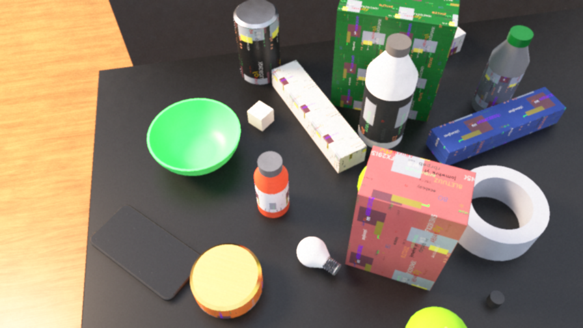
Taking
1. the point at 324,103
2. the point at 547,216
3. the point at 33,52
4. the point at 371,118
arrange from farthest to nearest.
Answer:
the point at 33,52 → the point at 324,103 → the point at 371,118 → the point at 547,216

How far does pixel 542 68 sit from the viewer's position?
823mm

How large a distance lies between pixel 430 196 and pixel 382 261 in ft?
0.432

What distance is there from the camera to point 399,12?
62.9 cm

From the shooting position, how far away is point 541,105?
0.729 m

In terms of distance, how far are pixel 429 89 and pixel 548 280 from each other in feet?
0.957

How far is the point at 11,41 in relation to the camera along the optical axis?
5.944 ft

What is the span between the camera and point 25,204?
55.51 inches

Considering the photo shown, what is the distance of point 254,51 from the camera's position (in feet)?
2.452

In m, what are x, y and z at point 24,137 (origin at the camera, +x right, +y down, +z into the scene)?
(-0.834, -0.082, 1.550)

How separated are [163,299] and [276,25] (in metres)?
0.412

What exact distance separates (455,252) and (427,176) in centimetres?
18.2

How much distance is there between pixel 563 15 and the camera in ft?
2.950

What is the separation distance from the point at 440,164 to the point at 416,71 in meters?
0.178

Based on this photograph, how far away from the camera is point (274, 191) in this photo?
61.3 cm

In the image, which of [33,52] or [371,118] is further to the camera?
[33,52]

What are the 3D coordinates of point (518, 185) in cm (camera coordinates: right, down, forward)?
(29.1, 2.8, 63.6)

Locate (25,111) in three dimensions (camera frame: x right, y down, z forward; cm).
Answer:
(-86.5, -17.0, 161.3)

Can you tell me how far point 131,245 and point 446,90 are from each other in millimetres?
531

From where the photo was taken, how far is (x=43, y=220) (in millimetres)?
1377

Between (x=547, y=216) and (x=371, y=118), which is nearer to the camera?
(x=547, y=216)

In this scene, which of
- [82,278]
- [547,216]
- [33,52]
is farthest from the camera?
[33,52]
